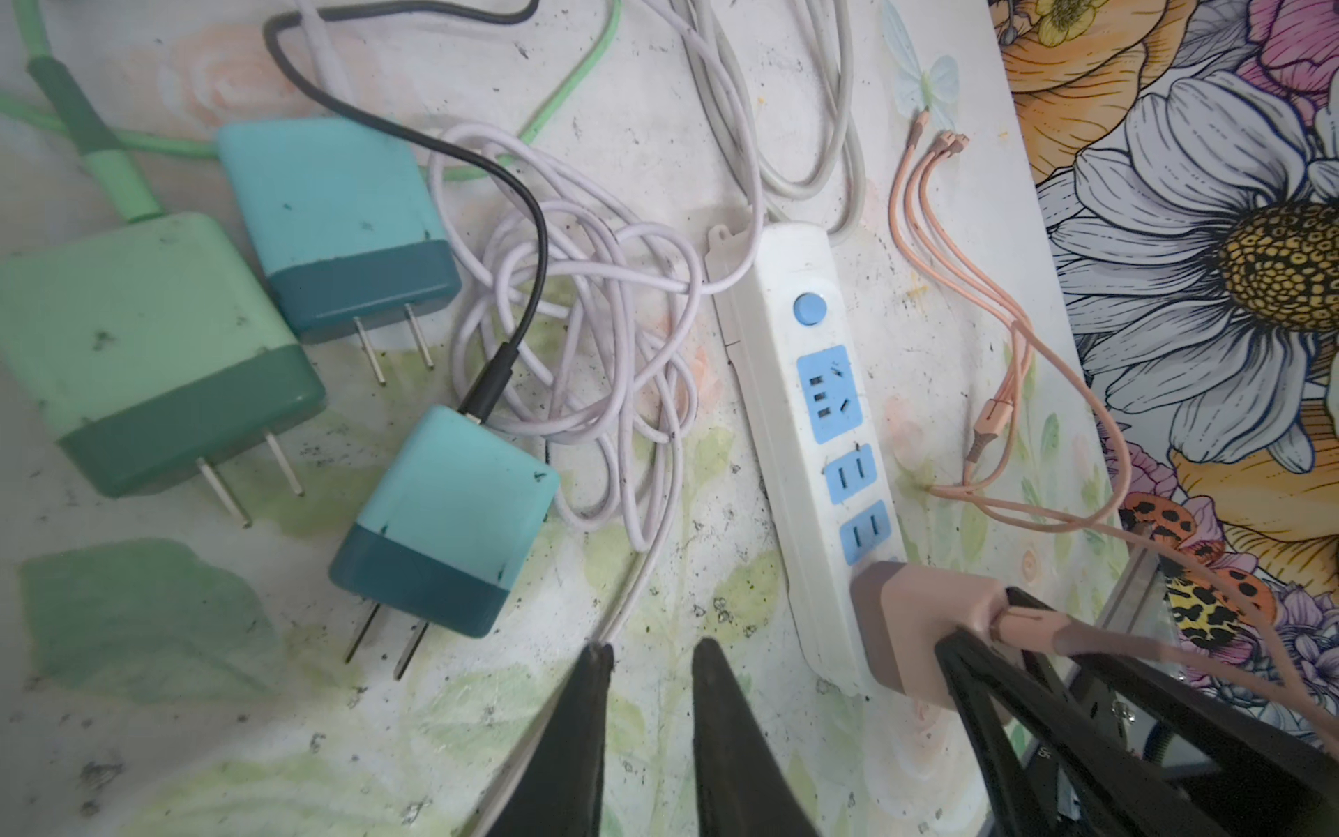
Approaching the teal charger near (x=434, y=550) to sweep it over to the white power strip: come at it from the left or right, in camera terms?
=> Left.
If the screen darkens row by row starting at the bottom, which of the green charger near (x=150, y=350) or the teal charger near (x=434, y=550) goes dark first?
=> The teal charger.
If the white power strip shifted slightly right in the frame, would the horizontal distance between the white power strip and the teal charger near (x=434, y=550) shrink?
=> No.
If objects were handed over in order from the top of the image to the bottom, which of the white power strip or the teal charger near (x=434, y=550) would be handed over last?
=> The teal charger.
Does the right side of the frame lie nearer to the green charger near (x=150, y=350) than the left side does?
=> No.
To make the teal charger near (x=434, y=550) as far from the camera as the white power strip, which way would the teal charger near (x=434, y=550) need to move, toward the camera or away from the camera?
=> Away from the camera.
